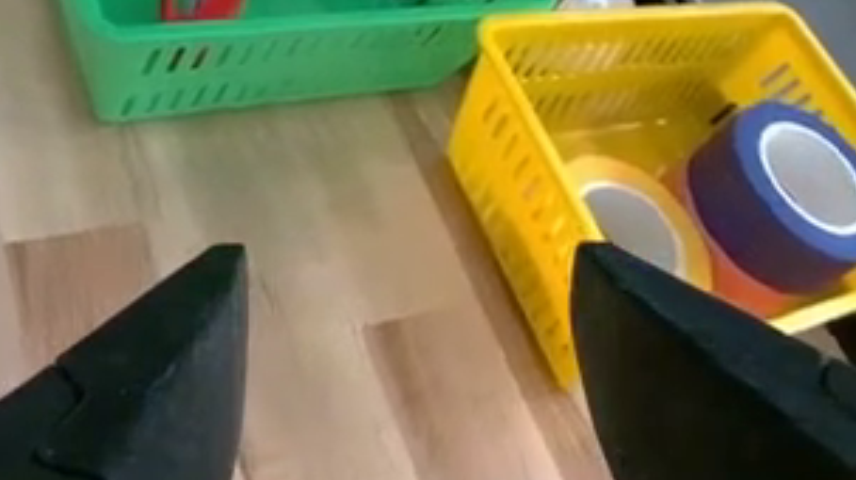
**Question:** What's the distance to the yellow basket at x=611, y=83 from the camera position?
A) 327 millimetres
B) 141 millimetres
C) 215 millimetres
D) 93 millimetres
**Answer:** A

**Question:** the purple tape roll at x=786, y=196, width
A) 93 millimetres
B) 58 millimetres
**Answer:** B

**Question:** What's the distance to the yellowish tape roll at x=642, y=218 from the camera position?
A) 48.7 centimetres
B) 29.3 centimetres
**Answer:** B

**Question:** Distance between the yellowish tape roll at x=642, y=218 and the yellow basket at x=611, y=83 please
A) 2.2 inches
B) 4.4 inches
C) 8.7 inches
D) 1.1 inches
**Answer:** A

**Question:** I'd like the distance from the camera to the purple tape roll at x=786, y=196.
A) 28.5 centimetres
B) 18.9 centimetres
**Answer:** A

